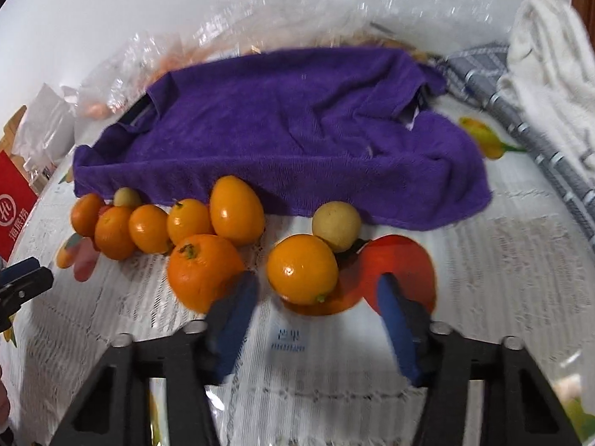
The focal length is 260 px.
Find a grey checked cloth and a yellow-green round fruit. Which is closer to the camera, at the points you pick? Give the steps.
Grey checked cloth: at (474, 71), depth ≈ 21.0 cm
Yellow-green round fruit: at (335, 223), depth ≈ 13.0 cm
Depths: 13.0 < 21.0
Answer: yellow-green round fruit
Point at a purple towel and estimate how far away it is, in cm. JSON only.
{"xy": [307, 126], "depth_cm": 20.4}
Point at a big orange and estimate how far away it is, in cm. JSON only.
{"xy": [204, 265], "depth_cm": 11.0}
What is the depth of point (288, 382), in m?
0.103
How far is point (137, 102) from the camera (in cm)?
25.6
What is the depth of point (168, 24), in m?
0.320
